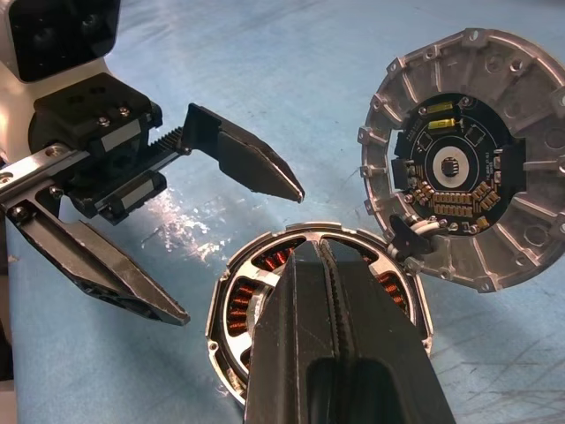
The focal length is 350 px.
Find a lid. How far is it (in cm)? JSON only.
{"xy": [468, 207], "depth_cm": 12.9}
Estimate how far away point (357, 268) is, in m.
0.081
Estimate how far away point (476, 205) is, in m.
0.125
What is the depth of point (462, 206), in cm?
13.1
